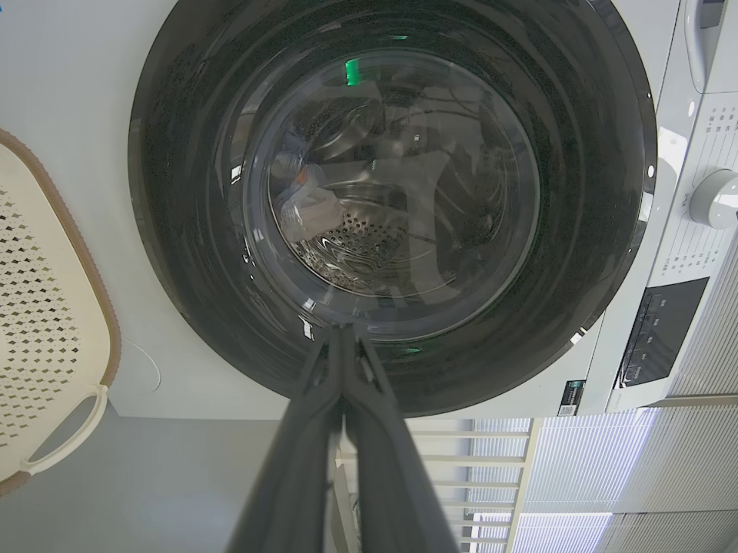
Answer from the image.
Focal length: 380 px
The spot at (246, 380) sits 0.469m from the camera.
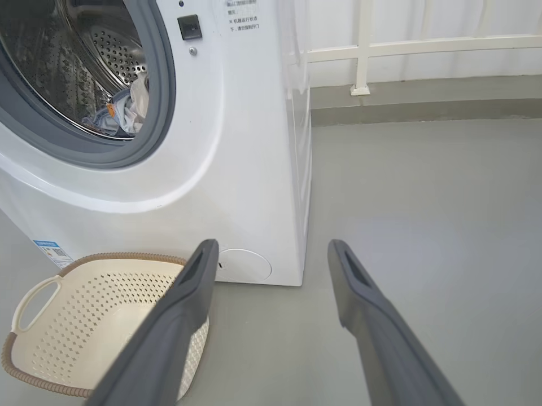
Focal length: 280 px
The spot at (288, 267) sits 0.463m from the camera.
